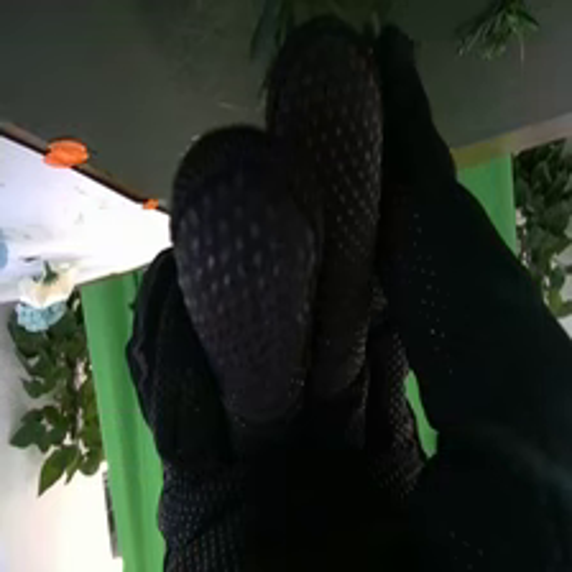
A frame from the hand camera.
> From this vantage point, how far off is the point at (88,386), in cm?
274.2 cm from the camera.
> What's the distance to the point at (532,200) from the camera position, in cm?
The point at (532,200) sits about 230.6 cm away.
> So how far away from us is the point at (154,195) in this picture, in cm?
20.9 cm.
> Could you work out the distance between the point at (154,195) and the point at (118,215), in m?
Just about 0.039 m.
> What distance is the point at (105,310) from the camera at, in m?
Its depth is about 1.350 m.
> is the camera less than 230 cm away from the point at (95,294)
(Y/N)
Y
